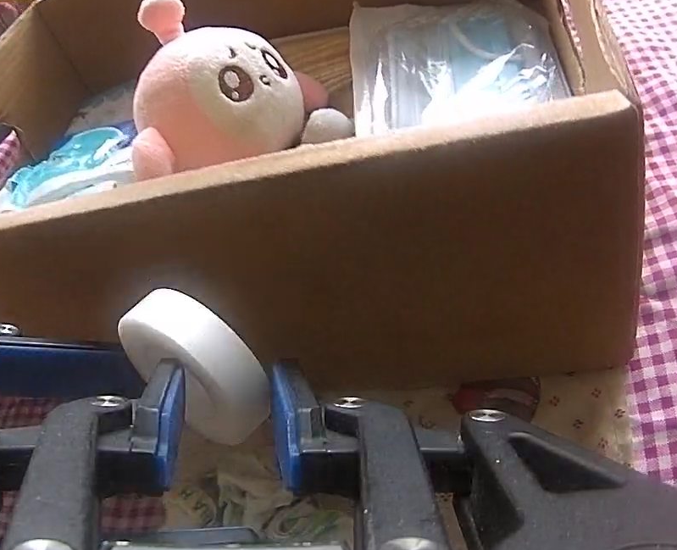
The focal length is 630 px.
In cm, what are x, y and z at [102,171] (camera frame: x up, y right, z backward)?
(5.7, -13.0, -33.1)

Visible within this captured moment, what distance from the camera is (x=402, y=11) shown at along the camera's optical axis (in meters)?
0.38

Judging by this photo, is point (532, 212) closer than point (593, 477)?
No

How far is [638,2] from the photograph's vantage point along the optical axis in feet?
1.16

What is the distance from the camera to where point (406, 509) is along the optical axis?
0.07 metres

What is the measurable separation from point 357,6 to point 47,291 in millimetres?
274

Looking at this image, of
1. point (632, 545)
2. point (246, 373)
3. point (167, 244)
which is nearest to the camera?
point (632, 545)

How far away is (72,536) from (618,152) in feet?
0.47

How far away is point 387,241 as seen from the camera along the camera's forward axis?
182 millimetres

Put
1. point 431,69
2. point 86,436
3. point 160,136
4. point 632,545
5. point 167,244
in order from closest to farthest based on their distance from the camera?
point 632,545 → point 86,436 → point 167,244 → point 160,136 → point 431,69

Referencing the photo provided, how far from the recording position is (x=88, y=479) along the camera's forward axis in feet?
0.24

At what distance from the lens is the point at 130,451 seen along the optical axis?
90 mm

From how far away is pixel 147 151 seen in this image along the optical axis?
0.29 meters

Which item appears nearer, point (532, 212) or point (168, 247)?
point (532, 212)

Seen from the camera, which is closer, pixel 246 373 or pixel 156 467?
pixel 156 467

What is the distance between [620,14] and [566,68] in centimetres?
10.0

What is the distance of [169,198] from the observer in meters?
0.18

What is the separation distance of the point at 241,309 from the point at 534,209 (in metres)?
0.10

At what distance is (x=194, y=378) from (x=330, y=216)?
2.34 inches

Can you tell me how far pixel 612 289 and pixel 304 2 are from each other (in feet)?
0.99

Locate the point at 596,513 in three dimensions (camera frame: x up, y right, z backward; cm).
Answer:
(-2.9, 3.3, -7.0)

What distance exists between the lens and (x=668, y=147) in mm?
274

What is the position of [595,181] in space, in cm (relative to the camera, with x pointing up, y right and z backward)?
(2.3, 6.8, -15.6)
